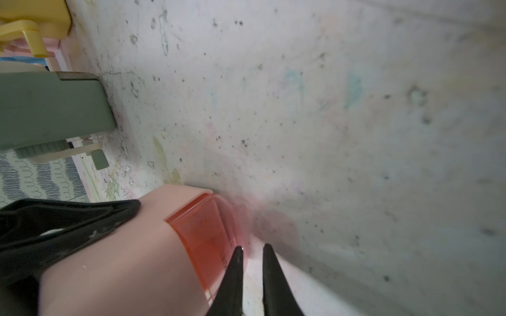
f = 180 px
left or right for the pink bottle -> Left
